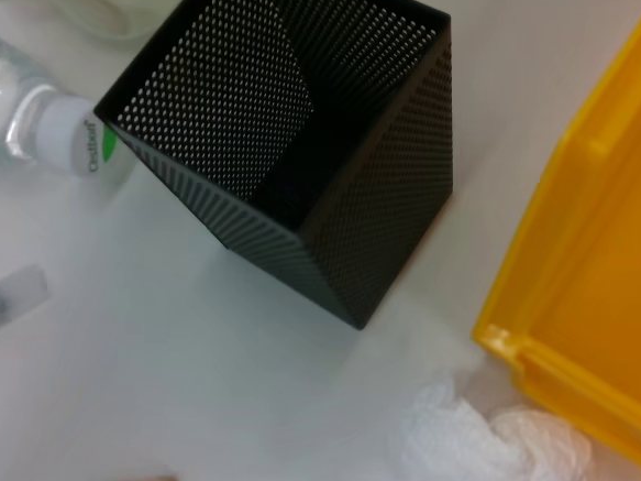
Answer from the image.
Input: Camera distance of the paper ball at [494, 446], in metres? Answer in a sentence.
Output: The distance from the camera to the paper ball at [494, 446] is 0.198 meters.
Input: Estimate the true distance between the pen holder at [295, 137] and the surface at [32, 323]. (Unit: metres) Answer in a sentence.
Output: In the real scene, the pen holder at [295, 137] and the surface at [32, 323] are separated by 0.138 meters, point to point.
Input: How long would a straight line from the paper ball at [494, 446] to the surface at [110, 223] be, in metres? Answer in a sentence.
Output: A string stretched from the paper ball at [494, 446] to the surface at [110, 223] would measure 0.193 meters.
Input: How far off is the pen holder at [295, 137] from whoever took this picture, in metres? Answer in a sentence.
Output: In this image, the depth of the pen holder at [295, 137] is roughly 0.288 meters.
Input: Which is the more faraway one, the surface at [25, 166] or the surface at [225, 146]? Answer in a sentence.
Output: Out of the surface at [25, 166] and the surface at [225, 146], the one further from the camera is the surface at [25, 166].
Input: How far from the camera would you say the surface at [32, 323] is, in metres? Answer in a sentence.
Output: Looking through the camera, the surface at [32, 323] is about 0.292 meters away.
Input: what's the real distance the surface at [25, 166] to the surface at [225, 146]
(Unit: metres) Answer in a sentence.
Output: The straight-line distance between the surface at [25, 166] and the surface at [225, 146] is 0.129 meters.
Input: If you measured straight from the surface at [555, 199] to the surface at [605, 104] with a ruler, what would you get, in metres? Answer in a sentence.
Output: Going straight from the surface at [555, 199] to the surface at [605, 104] covers 0.024 meters.
